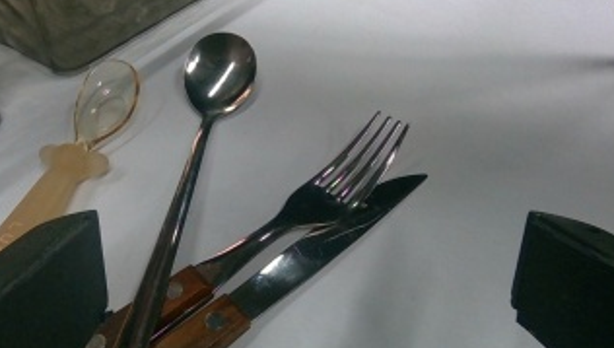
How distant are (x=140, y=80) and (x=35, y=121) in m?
0.05

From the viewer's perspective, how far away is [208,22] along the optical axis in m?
0.26

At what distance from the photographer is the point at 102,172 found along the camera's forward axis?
0.538 feet

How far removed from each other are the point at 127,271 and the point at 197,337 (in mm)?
39

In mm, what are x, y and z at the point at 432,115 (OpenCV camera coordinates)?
(65, -30, 230)

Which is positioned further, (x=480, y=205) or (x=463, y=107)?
(x=463, y=107)

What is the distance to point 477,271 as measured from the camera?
167 mm

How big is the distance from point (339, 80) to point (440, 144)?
0.07m

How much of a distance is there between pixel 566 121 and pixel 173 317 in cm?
23.1

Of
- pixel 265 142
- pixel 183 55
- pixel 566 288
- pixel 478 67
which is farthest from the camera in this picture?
pixel 478 67

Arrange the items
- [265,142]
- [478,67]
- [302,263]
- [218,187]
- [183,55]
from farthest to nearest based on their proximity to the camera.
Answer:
[478,67], [183,55], [265,142], [218,187], [302,263]

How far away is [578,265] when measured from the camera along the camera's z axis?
0.238ft

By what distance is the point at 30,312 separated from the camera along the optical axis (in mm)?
57

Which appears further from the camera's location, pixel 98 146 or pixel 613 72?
pixel 613 72

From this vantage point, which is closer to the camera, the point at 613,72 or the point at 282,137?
the point at 282,137

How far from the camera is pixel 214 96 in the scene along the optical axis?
20.1 centimetres

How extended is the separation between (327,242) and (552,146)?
0.467 ft

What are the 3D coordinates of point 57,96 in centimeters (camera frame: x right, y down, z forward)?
(-12.0, -3.7, 19.3)

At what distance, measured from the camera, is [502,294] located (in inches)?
6.34

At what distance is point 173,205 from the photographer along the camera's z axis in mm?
155

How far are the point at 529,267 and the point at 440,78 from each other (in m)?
0.19

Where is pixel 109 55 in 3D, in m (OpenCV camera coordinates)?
(-0.106, -0.064, 0.221)

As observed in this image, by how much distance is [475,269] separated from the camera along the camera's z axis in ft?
0.55
